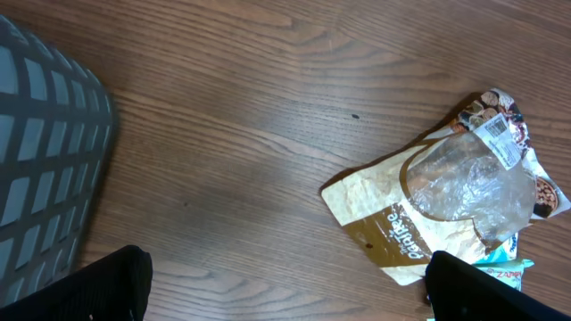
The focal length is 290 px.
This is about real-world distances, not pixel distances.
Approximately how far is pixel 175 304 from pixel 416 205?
27.6cm

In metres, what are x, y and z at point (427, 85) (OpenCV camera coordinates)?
(0.159, -0.086, 0.326)

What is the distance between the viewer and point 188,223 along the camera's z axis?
310 mm

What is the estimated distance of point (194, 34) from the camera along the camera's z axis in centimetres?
29.6

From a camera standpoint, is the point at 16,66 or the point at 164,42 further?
the point at 164,42

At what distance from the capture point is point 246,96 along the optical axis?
1.004 ft

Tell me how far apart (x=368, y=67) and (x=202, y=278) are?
0.966 ft

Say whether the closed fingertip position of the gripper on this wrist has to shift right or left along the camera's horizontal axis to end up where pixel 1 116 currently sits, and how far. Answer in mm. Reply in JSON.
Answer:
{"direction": "left", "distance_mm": 137}

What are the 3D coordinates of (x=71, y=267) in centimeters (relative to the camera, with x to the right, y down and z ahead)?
(-21.7, 10.7, 28.9)

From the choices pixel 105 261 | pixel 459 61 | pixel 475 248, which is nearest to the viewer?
pixel 105 261

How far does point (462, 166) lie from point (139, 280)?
295mm

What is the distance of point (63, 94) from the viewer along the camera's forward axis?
18.7 centimetres

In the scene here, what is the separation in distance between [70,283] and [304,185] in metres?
0.263

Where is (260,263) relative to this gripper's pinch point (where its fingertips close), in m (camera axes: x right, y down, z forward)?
(-0.029, 0.080, 0.226)

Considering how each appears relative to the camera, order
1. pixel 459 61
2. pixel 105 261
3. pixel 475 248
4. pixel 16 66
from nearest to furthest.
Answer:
pixel 105 261, pixel 16 66, pixel 475 248, pixel 459 61

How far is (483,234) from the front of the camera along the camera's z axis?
10.94 inches

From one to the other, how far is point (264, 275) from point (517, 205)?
0.883ft

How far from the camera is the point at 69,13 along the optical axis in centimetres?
28.2

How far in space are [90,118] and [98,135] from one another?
0.099 feet

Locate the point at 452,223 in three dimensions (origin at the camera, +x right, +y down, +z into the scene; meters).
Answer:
(0.162, 0.060, 0.281)

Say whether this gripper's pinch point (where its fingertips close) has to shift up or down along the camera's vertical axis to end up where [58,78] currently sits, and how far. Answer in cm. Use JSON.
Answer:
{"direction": "up", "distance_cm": 8.7}

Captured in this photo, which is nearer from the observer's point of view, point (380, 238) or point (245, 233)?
point (380, 238)

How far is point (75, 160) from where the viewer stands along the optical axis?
0.223 m

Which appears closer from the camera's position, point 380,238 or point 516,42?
point 380,238

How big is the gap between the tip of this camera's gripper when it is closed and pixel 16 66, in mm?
168

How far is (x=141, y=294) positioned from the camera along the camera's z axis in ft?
0.313

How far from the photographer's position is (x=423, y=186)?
11.18 inches
